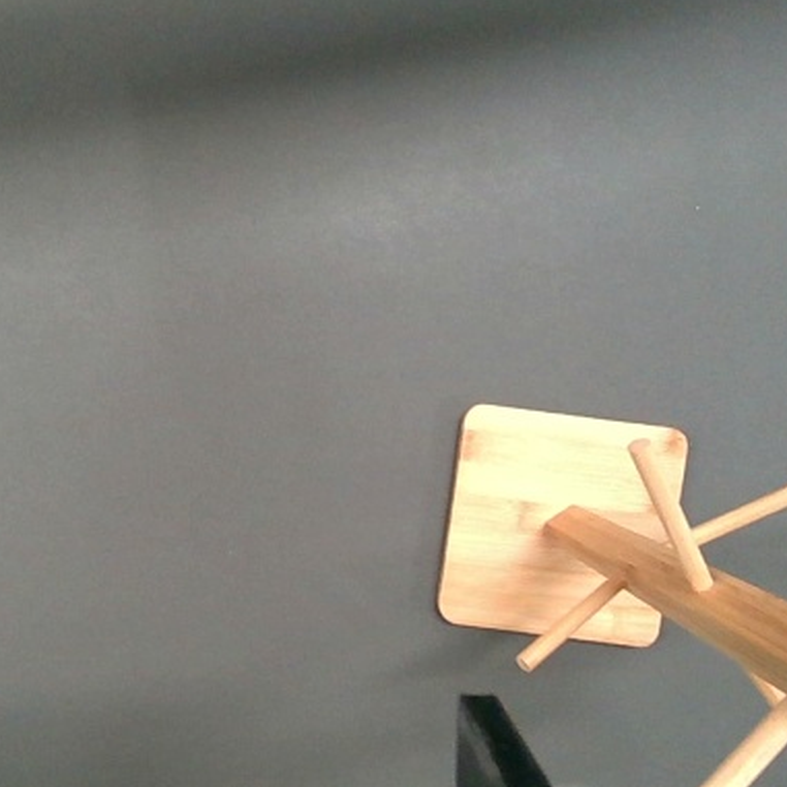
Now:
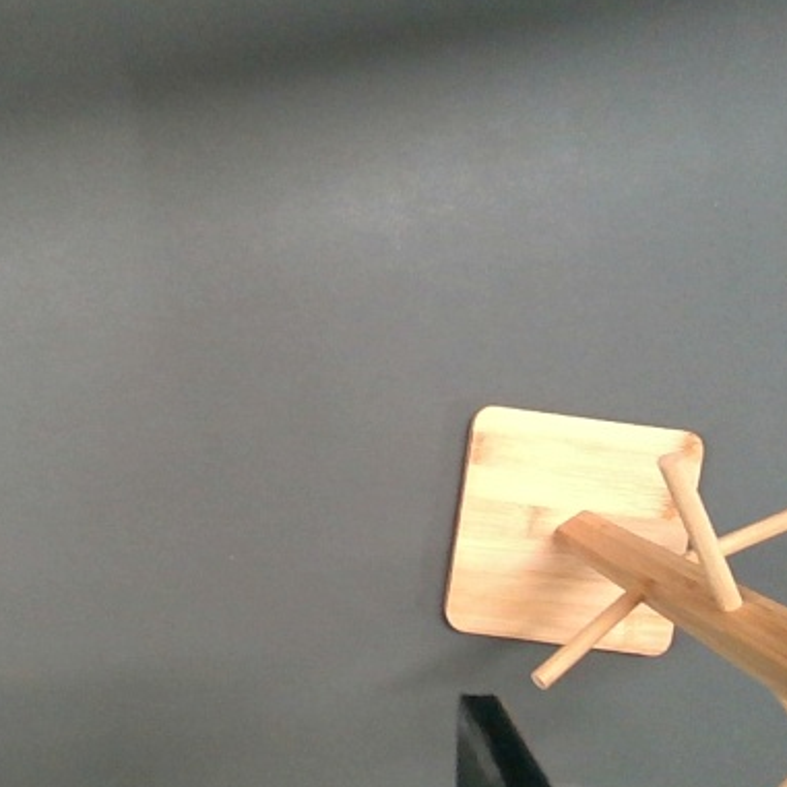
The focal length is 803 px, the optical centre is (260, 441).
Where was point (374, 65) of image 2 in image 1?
[366, 77]
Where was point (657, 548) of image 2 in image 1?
[638, 537]
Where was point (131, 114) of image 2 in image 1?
[132, 126]
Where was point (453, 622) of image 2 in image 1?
[446, 615]
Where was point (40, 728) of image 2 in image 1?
[45, 719]
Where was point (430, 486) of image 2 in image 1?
[423, 482]
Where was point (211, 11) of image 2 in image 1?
[209, 27]
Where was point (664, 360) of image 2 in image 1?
[648, 359]
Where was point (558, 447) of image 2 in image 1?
[547, 443]
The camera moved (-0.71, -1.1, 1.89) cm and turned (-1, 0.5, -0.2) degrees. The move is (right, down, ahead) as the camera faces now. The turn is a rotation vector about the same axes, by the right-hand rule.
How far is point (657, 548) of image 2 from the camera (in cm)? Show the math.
Same point in image 1: (638, 537)
Lens distortion: small
Without the rotation = (638, 537) rotated by (1, -0.5, 0.2) degrees = (628, 524)
Parallax in x = 628 - 657 = -29 px
Pixels from centre = 628 - 260 = 368 px
Depth = (focal length * move right - pixels from centre * move ahead) / parallax = (803 * (-0.71) - 368 * 1.89) / (-29) = (-570.13 - 695.52) / (-29) = -1265.65 / (-29) = 43.6 cm
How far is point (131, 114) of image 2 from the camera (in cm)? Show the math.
Same point in image 1: (132, 126)
Lens distortion: small
Without the rotation = (132, 126) rotated by (1, -0.5, 0.2) degrees = (125, 109)
Parallax in x = 125 - 131 = -6 px, too small to triangulate
Depth by eye ≈ 55.5 cm
